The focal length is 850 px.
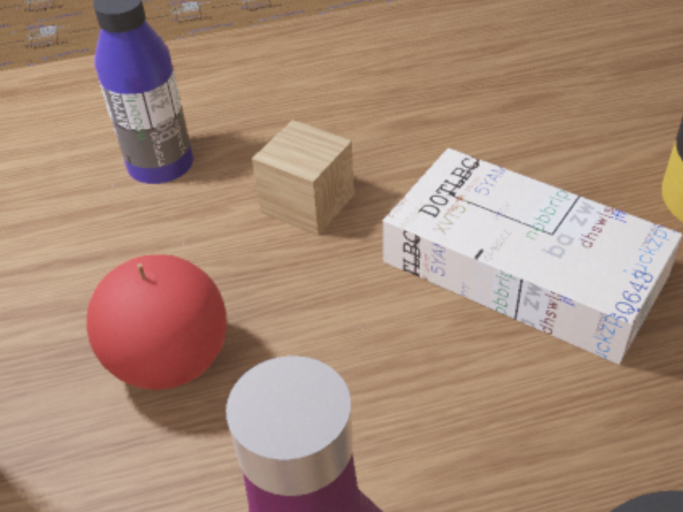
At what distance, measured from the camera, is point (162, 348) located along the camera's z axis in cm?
45.0

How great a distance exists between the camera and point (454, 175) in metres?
0.558

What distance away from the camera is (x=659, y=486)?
0.435 m

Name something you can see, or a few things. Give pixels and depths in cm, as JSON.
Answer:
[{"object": "bottle", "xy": [141, 91], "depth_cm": 57.0}, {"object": "block", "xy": [304, 176], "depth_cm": 54.9}, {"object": "box", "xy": [532, 252], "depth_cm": 50.5}]

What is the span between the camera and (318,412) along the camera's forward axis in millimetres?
203

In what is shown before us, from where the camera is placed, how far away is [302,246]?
57.3cm

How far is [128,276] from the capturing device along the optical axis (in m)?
0.462

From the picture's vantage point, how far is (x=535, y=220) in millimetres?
525

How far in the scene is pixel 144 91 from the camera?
1.872 ft
